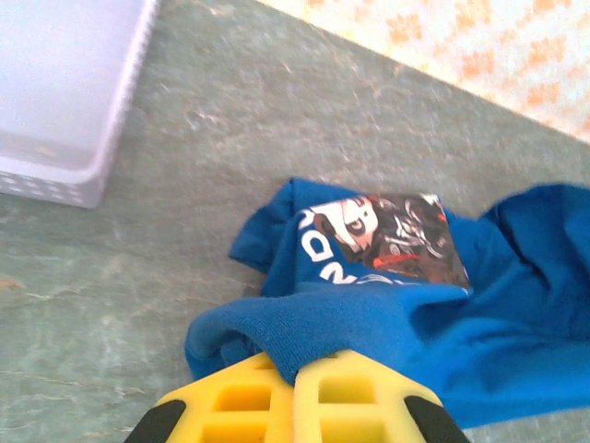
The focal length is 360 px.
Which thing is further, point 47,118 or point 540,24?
point 540,24

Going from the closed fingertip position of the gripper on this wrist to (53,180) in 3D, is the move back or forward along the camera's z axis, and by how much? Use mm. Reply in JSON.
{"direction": "forward", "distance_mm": 152}

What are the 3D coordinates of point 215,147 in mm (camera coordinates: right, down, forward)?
(-82, -81, 393)

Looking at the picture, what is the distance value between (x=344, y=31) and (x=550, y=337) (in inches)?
18.60

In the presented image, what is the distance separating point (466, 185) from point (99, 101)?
478 mm

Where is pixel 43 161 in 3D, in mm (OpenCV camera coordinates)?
(-221, -54, 321)

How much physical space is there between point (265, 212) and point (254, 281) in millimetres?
72

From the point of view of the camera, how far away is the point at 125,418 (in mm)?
280

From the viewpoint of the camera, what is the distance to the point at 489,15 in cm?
50.6

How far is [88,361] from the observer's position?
0.28 meters

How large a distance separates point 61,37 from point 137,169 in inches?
6.37

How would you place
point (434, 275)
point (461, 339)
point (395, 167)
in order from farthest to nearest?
point (395, 167) > point (434, 275) > point (461, 339)

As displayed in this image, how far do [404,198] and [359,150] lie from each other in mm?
98

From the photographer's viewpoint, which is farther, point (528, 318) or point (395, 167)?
point (395, 167)

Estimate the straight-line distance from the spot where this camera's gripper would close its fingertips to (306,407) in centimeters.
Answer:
3.3

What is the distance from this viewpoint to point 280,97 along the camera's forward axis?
17.73 inches

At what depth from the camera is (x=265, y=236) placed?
36.7 cm

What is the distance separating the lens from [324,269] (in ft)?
1.05

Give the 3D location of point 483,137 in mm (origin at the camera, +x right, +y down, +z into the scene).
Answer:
(308, -135, 575)

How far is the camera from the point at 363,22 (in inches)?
20.93

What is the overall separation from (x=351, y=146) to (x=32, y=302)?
37.2 centimetres

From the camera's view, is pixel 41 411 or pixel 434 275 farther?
pixel 434 275

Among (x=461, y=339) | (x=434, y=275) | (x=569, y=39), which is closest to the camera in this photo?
(x=461, y=339)

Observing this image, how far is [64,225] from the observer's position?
1.023 feet

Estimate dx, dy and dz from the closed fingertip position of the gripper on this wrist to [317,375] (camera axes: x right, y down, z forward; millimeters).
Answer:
(4, -4, -21)

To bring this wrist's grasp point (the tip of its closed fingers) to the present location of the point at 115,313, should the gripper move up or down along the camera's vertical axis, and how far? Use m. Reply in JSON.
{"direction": "down", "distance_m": 0.042}

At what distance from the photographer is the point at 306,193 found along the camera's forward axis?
0.39 meters
